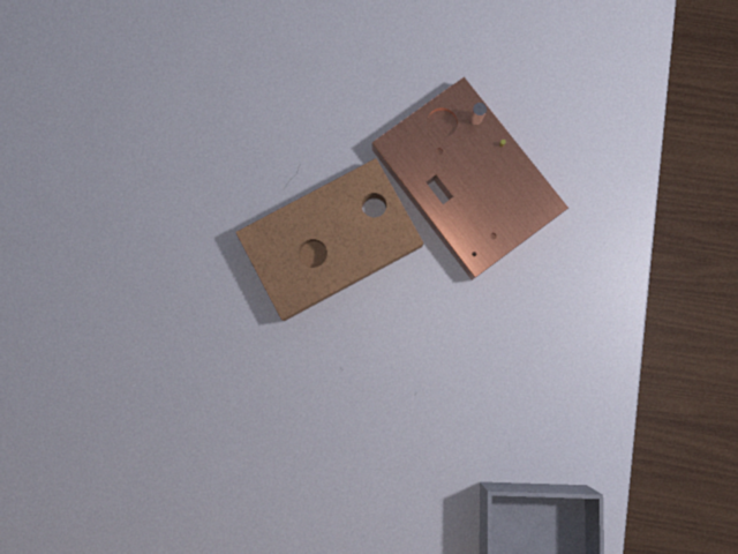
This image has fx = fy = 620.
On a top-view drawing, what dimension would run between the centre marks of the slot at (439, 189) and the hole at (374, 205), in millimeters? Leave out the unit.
54
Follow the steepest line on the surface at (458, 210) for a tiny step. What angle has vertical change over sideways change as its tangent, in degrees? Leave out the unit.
0
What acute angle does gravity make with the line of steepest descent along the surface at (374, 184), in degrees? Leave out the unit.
90
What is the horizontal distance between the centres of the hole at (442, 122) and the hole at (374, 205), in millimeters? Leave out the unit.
89
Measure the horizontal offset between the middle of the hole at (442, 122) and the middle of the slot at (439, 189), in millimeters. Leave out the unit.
56
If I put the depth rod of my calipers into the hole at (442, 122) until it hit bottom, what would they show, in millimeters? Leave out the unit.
4
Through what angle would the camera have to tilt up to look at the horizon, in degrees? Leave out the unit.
83
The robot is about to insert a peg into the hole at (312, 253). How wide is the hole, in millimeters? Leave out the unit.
23
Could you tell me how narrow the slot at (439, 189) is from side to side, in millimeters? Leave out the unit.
11
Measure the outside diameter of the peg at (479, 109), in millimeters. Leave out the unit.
11
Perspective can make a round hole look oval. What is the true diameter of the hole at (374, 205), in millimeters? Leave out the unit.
20
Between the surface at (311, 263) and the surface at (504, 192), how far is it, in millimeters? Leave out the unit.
166
